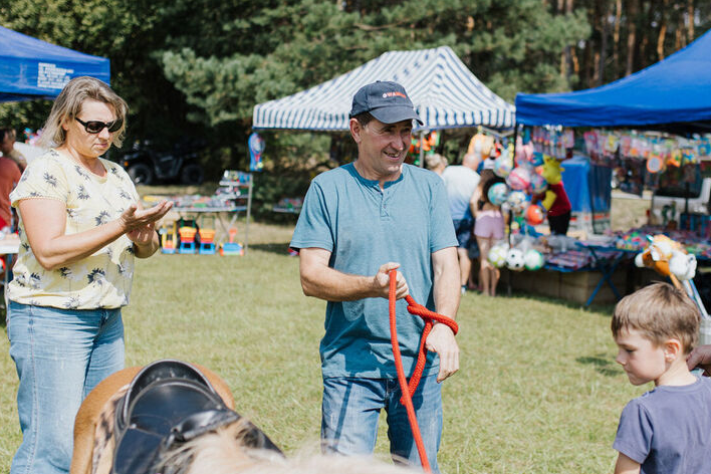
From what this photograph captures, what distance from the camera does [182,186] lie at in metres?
22.0

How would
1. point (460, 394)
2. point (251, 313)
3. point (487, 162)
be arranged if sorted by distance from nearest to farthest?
point (460, 394), point (251, 313), point (487, 162)

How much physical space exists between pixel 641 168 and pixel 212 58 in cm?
1063

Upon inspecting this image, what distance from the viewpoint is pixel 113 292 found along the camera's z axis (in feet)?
8.80

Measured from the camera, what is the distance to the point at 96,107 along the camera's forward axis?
258 centimetres

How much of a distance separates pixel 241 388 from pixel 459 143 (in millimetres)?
12212

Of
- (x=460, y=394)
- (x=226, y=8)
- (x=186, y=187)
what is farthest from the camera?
(x=186, y=187)

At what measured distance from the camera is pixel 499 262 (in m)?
7.98

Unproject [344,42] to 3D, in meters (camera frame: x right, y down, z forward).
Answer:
(-0.21, -3.95, 15.14)

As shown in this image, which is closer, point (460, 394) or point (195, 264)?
point (460, 394)

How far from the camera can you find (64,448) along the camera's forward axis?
2.59 m

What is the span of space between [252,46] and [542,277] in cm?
1141

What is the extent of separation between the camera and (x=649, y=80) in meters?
7.73

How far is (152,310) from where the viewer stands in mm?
7335

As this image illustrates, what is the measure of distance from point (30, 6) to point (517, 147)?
16261 millimetres

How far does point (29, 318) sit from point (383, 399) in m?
1.20

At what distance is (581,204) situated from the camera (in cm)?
1227

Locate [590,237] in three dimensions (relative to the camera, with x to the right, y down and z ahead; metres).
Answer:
(2.99, 0.01, 9.46)

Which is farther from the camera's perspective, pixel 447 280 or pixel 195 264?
pixel 195 264

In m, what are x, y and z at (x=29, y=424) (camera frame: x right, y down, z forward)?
(-1.08, 0.62, 2.58)

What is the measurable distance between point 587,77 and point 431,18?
15991mm

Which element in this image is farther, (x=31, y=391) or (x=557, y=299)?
(x=557, y=299)

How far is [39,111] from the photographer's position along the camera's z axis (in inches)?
852
